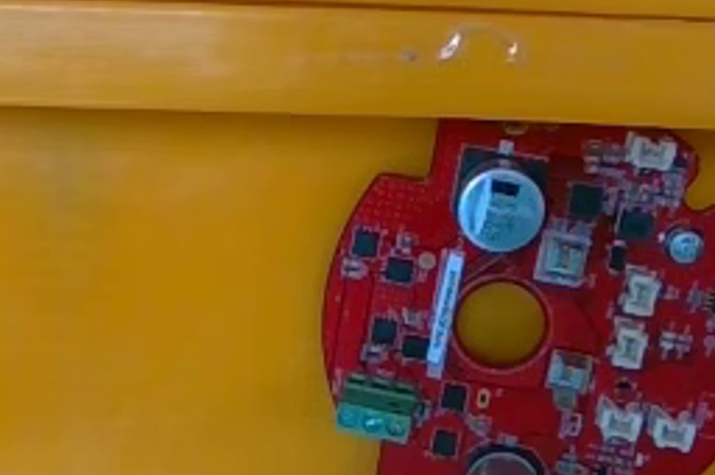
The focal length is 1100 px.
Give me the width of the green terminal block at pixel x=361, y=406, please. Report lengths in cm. 1.5
